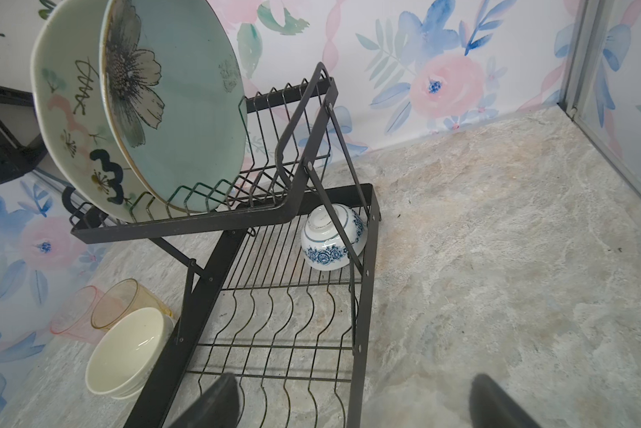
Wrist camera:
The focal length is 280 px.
To bring the tool in line with the blue-and-white patterned bowl at (x=323, y=249), nudge it left.
Measured along the approach axis, the fingertips are short of the blue-and-white patterned bowl at (x=323, y=249) by 30.9cm.
